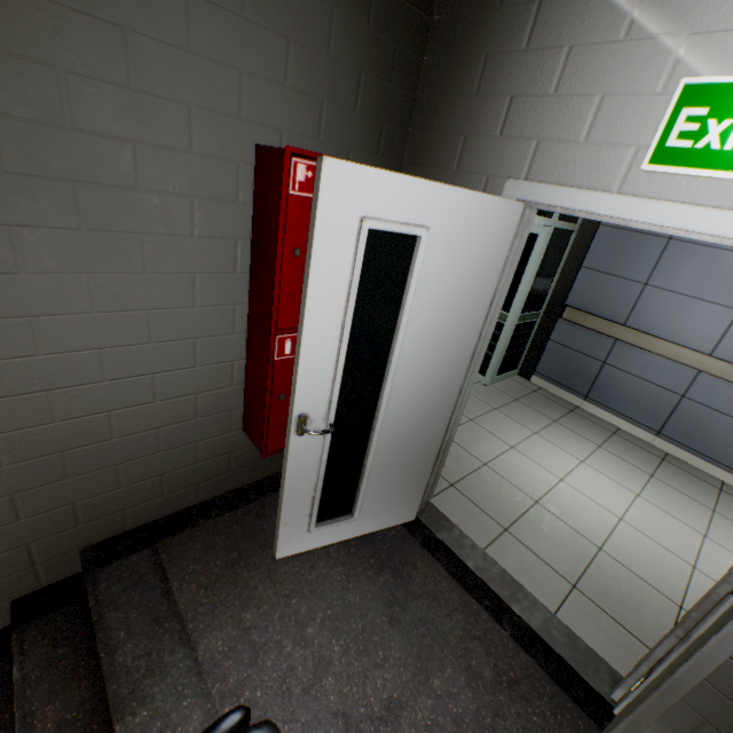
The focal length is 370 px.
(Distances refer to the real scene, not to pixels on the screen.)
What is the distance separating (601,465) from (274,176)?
3.87m

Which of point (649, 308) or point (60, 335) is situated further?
point (649, 308)

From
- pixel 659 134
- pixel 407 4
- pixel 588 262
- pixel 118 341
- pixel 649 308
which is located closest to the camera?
pixel 659 134

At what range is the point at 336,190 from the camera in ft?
4.24

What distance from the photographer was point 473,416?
4020 millimetres

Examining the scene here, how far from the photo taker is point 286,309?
1803 millimetres

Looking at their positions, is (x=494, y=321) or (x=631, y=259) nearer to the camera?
(x=494, y=321)

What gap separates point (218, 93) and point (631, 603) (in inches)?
140

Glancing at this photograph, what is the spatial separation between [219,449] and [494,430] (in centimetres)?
275

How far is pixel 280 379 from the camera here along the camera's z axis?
1978 millimetres

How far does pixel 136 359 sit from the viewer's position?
1.73m

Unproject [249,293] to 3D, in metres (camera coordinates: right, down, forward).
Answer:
(-0.62, -0.39, 1.94)

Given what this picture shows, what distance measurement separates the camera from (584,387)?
4.67 meters

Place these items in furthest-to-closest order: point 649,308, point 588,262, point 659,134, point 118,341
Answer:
1. point 588,262
2. point 649,308
3. point 118,341
4. point 659,134

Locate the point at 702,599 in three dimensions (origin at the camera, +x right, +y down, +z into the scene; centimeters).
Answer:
(138, 95, 150)

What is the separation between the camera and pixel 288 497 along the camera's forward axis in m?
1.93

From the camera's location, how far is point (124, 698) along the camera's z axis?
1.50m

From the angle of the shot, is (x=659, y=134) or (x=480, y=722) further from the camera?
(x=480, y=722)

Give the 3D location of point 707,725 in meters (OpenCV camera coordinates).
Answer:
(1.41, 1.49, 1.52)

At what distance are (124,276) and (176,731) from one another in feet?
6.03

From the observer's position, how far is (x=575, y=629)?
2107 millimetres

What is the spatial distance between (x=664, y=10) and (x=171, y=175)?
189 centimetres

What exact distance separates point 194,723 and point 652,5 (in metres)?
3.19
